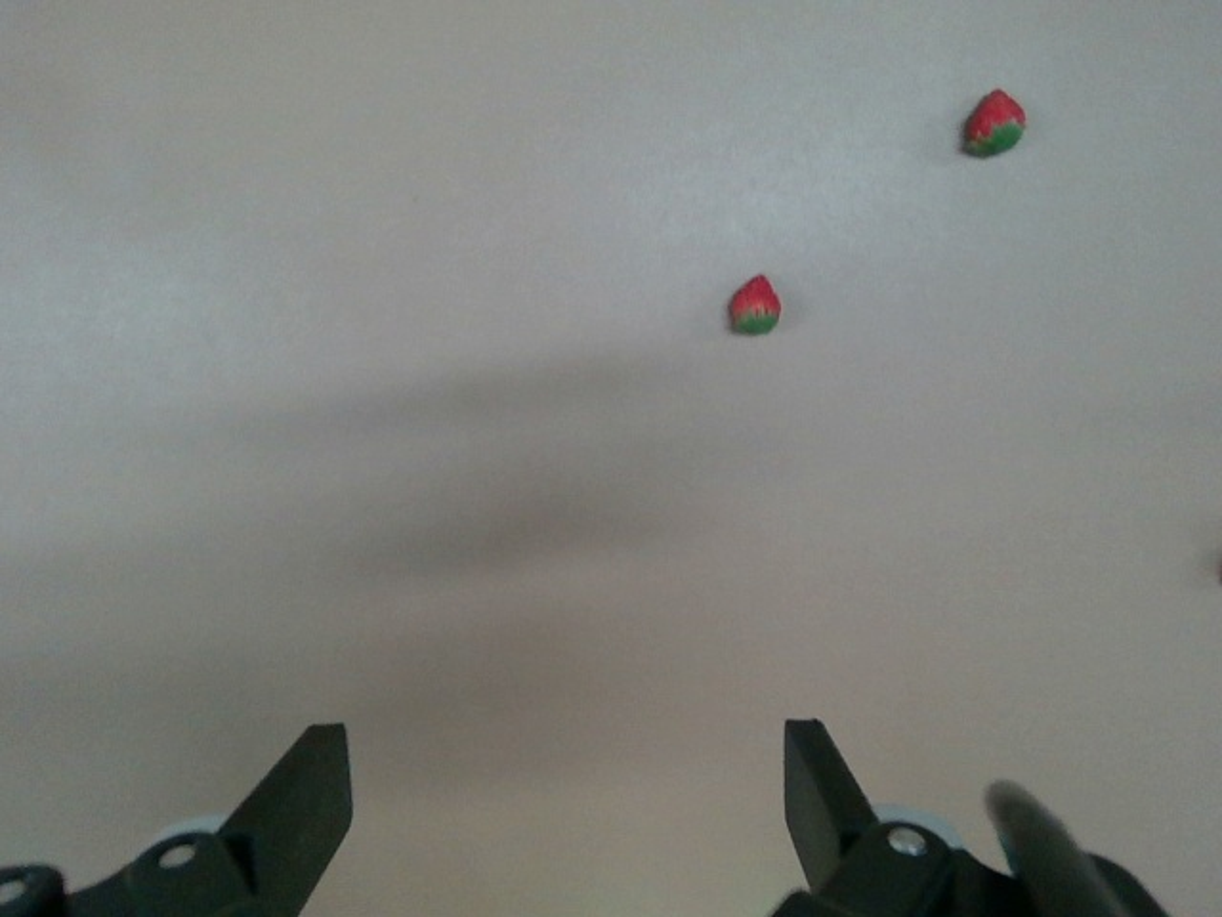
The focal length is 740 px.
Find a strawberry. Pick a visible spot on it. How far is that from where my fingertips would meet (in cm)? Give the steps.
Where the fingertips would meet: pixel (567, 730), depth ≈ 16.4 cm
Strawberry: pixel (995, 125), depth ≈ 44.0 cm
Forward = object depth − fingertip depth = 44.0 − 16.4 = 27.6 cm
Right of the fingertips ≈ 23.9 cm
Down from the fingertips ≈ -26.2 cm
Straight-line distance = √(forward² + right² + down²) = √(27.6² + 23.9² + (-26.2)²) = 44.9 cm
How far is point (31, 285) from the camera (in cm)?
51.8
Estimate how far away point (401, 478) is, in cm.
53.9
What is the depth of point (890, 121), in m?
0.464
